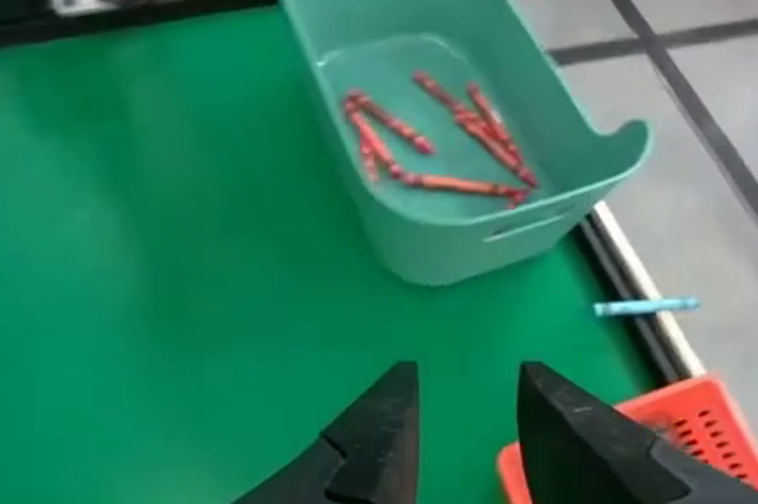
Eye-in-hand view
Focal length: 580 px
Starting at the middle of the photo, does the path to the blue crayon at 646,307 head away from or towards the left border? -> away from
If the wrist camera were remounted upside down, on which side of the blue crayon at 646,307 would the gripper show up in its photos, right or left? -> right
